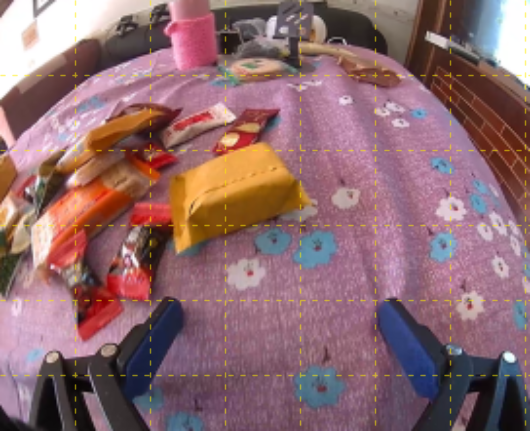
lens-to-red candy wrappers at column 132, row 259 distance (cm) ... 11.6
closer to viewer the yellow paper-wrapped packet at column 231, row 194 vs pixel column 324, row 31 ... yellow paper-wrapped packet at column 231, row 194
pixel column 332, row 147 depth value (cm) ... 18.3
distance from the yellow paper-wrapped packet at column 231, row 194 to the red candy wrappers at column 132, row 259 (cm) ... 6.8
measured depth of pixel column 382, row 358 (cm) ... 8.6
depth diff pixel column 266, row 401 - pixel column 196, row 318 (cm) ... -2.8
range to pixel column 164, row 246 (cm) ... 13.7
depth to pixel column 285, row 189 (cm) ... 12.8
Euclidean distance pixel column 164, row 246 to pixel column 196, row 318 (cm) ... 5.1
